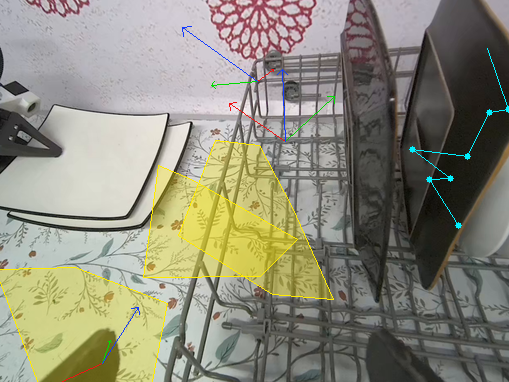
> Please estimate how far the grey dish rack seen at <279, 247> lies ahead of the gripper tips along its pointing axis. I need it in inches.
Approximately 8.0 inches
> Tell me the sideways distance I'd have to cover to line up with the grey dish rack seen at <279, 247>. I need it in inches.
1.8 inches right
